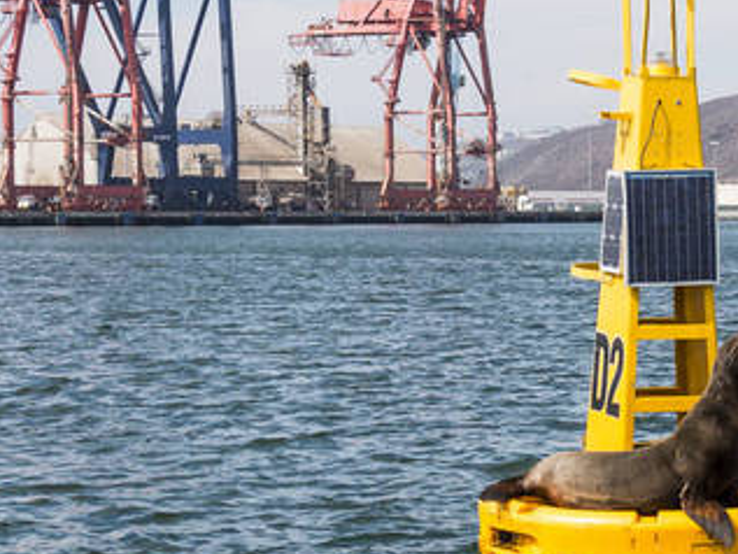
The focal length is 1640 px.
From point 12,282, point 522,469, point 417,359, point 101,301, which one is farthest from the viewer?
point 12,282

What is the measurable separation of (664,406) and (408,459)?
249 inches

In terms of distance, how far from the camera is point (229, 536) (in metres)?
15.2

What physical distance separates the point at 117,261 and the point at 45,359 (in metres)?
47.8

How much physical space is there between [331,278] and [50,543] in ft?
166

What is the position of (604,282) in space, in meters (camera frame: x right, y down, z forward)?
(2.01, 0.05, 13.93)

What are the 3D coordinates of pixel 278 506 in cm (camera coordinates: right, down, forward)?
(-90, 229, 1663)

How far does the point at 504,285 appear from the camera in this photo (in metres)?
62.3

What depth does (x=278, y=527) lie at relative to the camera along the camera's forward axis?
15.6 m

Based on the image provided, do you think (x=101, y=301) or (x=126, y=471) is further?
(x=101, y=301)

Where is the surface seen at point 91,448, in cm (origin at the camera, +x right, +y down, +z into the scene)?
(-339, 210, 2061)

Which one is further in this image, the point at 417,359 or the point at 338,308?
the point at 338,308

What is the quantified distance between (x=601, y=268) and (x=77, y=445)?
9.32 meters

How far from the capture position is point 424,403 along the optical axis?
24764 millimetres

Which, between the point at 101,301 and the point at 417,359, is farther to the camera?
the point at 101,301

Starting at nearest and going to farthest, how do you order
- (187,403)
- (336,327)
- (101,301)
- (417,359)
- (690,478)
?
(690,478), (187,403), (417,359), (336,327), (101,301)

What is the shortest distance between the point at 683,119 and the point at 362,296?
40.4 metres

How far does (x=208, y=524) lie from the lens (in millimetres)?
15725

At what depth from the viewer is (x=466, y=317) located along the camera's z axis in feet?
145

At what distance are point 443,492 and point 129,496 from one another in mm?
3242

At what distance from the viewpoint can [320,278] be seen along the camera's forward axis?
65165 mm

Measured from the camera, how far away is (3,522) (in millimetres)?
15994

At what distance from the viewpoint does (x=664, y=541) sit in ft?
39.8
